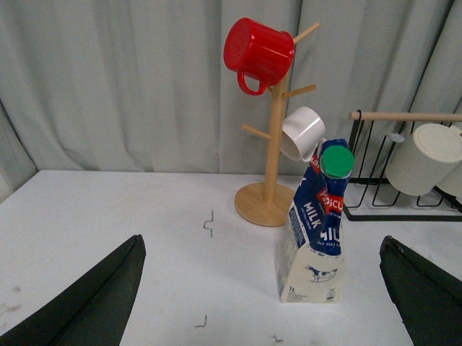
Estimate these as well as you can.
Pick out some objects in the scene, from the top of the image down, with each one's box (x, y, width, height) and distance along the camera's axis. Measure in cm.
red mug: [224, 18, 71, 77], 34.5 cm
wooden mug tree: [235, 23, 85, 203], 52.4 cm
white cup: [280, 107, 46, 55], 46.5 cm
black dish rack: [343, 110, 119, 112], 56.5 cm
white cup: [385, 123, 77, 73], 41.4 cm
milk carton: [275, 139, 79, 164], 31.4 cm

